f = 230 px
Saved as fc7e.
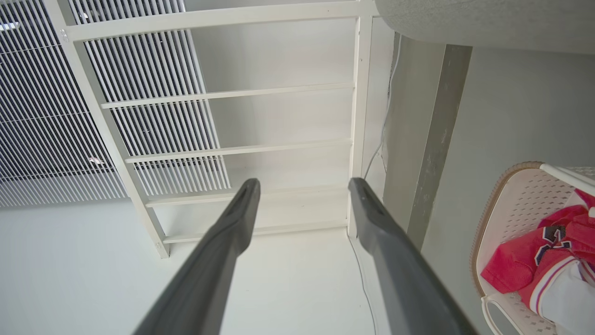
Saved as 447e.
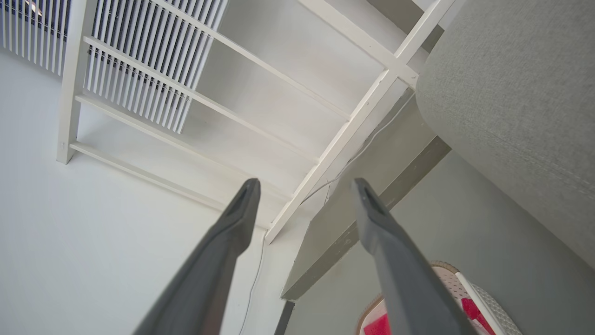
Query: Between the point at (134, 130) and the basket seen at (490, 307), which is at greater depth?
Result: The point at (134, 130).
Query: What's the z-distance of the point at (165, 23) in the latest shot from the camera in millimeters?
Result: About 646 millimeters.
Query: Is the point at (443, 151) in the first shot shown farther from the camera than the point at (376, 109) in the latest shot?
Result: No.
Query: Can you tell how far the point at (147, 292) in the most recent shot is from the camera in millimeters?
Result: About 846 millimeters.
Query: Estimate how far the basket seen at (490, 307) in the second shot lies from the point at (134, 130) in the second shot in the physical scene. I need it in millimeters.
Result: About 1166 millimeters.
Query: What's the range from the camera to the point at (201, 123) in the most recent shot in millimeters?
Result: About 1003 millimeters.
